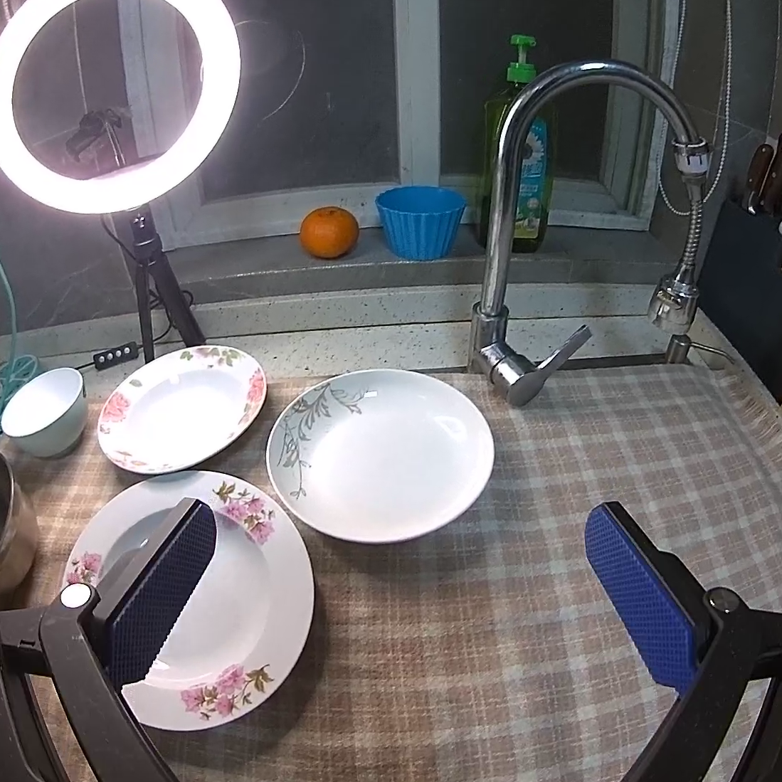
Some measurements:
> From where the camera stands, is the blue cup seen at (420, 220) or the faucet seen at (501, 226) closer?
faucet
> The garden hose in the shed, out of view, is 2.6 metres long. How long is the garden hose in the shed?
The garden hose is 2.6 metres long.
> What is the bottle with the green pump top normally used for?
Dispensing liquid soap
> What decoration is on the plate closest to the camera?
It has pink flowers with leaves around its rim.
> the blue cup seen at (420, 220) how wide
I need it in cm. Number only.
9.4
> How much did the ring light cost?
Can't tell from the photo
